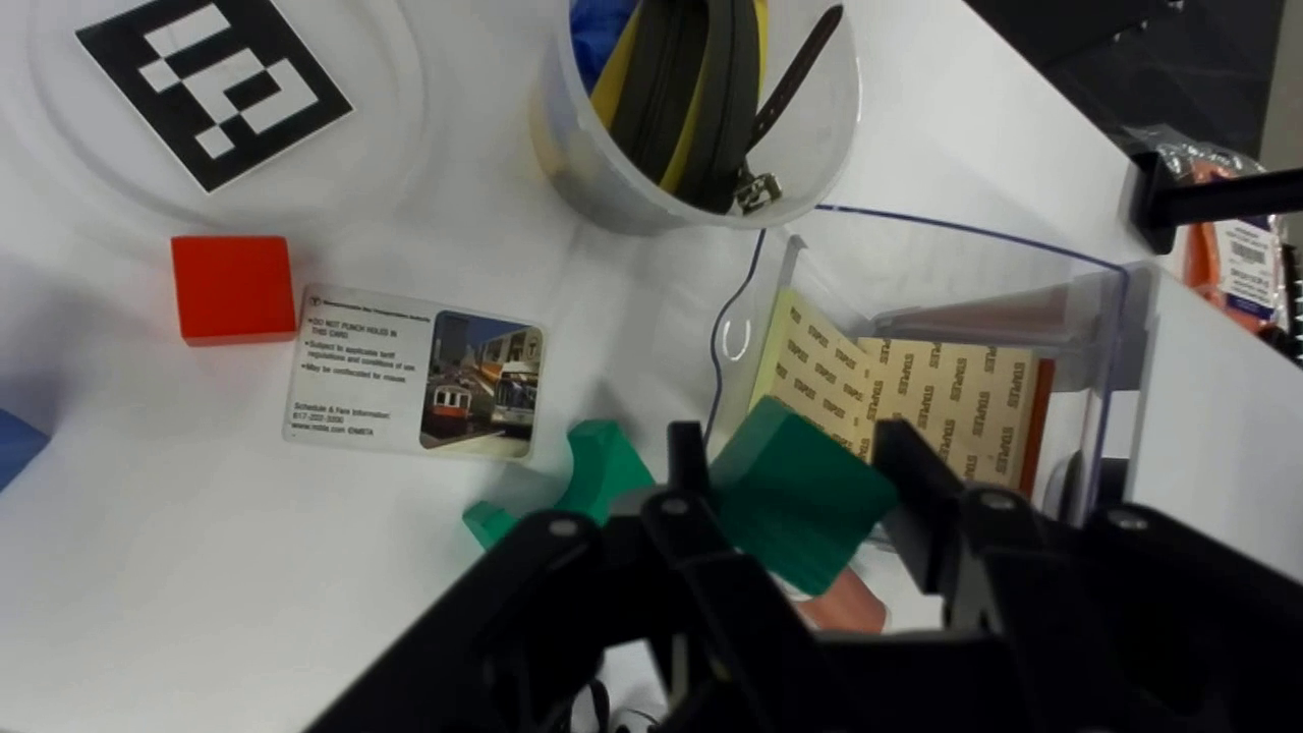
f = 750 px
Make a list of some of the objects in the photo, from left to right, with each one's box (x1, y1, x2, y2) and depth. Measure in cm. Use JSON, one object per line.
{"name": "blue block", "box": [0, 410, 49, 490], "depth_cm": 19.5}
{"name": "clear plastic lid", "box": [2, 0, 440, 249], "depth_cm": 22.2}
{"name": "black white fiducial marker", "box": [76, 0, 353, 193], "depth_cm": 24.1}
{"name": "orange block", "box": [171, 236, 296, 346], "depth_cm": 21.6}
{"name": "clear plastic cup", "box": [529, 0, 861, 235], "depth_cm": 27.4}
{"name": "clear plastic bin", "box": [710, 207, 1128, 522], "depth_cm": 37.3}
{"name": "black leather strap", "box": [748, 4, 844, 151], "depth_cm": 26.6}
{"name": "orange packaged item", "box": [795, 567, 888, 634], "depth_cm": 32.2}
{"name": "orange packaged item", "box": [1184, 159, 1282, 333], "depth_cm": 51.9}

